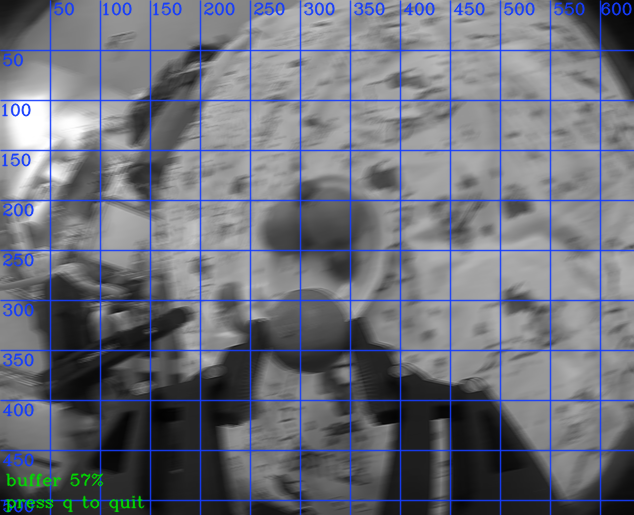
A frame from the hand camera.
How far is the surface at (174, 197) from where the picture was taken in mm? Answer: 509 mm
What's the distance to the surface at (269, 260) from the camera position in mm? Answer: 317 mm
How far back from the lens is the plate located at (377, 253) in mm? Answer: 211 mm
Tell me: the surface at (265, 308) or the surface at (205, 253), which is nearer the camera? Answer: the surface at (265, 308)
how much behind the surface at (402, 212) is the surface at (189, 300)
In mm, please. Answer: 176 mm
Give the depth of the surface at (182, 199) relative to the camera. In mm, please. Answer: 512 mm
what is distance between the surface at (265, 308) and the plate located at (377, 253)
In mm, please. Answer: 147 mm
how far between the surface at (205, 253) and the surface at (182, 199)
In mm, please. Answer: 206 mm
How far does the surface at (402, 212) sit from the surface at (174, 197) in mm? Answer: 515 mm
